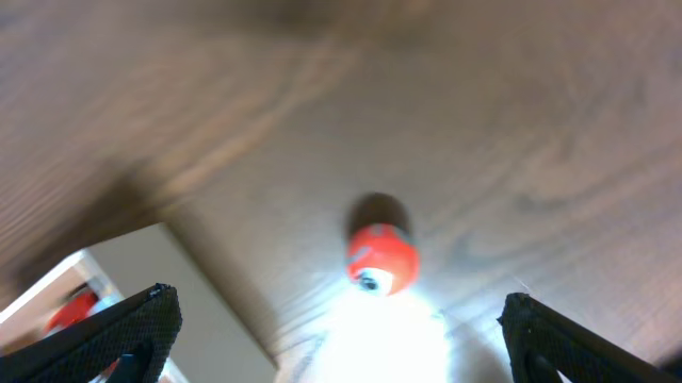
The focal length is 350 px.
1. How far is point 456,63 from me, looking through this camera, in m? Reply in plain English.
Looking through the camera, point 456,63 is about 0.298 m away.
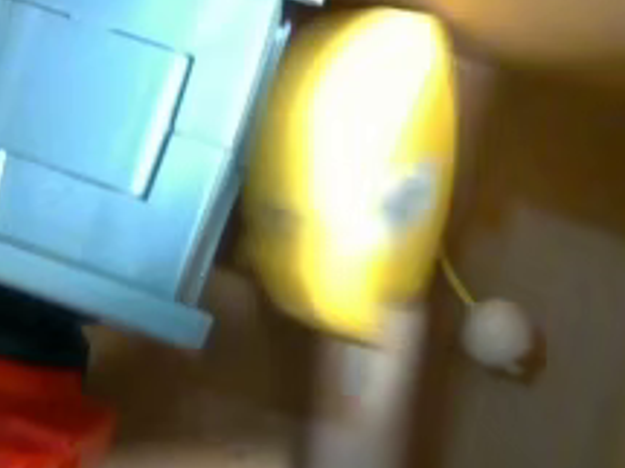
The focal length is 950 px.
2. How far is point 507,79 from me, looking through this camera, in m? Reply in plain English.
Looking through the camera, point 507,79 is about 0.164 m away.
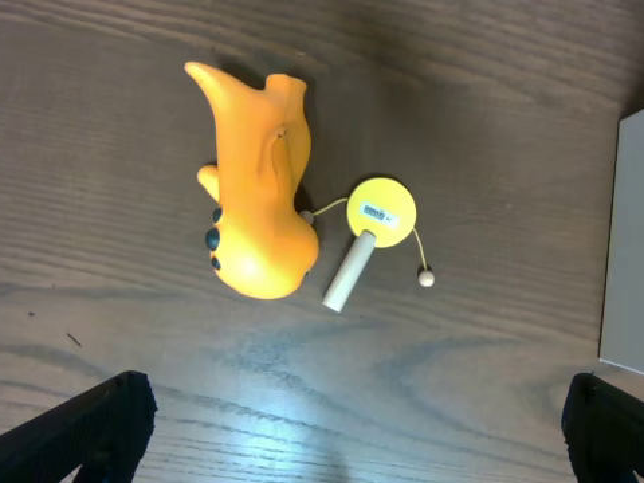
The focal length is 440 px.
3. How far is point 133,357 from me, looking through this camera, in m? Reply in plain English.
Looking through the camera, point 133,357 is about 0.316 m away.
